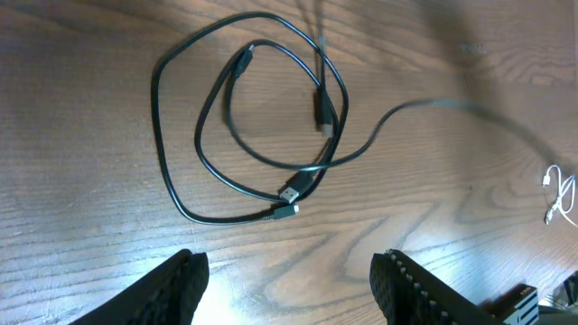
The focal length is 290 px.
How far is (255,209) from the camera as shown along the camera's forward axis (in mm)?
260

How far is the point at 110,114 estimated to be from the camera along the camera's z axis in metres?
0.202

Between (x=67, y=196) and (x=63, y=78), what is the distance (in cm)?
7.7

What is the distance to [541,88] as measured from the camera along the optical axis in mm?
605

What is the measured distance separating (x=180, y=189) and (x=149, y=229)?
0.036 metres

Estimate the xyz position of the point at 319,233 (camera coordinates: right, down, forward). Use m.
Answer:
(0.028, 0.071, 0.298)

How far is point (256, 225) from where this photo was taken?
26.1 centimetres

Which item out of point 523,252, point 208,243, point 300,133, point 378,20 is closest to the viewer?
point 208,243

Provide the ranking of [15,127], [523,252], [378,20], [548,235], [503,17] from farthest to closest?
[548,235] > [523,252] > [503,17] > [378,20] > [15,127]

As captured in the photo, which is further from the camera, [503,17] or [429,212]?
[503,17]

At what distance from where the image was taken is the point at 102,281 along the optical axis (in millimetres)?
199

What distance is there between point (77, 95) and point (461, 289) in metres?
0.530

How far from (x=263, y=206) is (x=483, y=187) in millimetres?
401

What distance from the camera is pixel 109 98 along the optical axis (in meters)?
0.201

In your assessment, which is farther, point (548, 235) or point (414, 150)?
point (548, 235)

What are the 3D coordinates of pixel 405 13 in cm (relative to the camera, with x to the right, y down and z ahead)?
(14.6, -19.0, 37.2)

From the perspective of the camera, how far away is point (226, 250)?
246 mm

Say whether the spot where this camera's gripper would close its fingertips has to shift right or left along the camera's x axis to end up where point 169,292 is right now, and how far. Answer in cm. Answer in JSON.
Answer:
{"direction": "left", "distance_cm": 3.0}

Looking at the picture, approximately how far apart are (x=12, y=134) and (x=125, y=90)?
0.068 m

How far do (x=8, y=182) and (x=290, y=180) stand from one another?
0.653ft

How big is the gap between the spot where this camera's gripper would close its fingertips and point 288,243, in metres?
0.189

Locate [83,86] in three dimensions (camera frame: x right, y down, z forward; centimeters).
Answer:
(-13.8, -5.1, 19.3)

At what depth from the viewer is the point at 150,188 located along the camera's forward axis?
215 millimetres

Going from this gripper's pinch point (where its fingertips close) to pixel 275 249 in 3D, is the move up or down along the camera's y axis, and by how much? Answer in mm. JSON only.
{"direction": "down", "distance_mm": 46}

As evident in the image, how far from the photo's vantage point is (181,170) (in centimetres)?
22.7

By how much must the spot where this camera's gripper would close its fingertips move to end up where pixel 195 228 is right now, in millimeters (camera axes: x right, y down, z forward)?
(-75, 19, 138)

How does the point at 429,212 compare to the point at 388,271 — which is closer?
the point at 388,271
